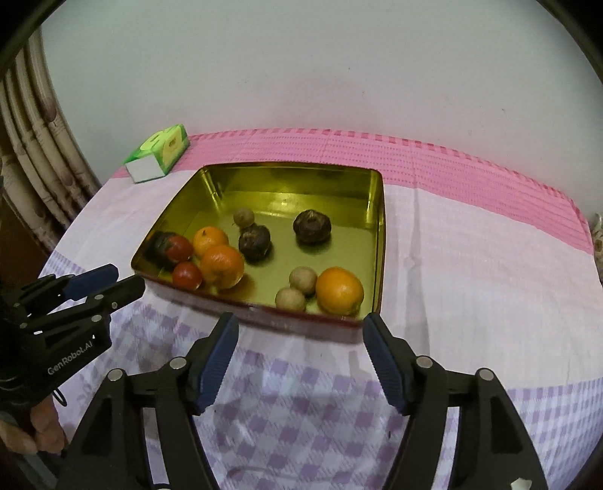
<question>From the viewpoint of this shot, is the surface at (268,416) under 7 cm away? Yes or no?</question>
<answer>no</answer>
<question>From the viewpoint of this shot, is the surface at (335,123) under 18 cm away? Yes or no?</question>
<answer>no</answer>
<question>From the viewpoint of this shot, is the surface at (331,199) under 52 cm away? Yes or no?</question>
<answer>yes</answer>
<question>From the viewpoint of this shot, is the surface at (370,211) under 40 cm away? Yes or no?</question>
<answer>yes</answer>
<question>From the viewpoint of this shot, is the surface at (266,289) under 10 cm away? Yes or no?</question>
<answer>no</answer>
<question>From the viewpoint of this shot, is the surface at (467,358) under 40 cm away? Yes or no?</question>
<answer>yes</answer>
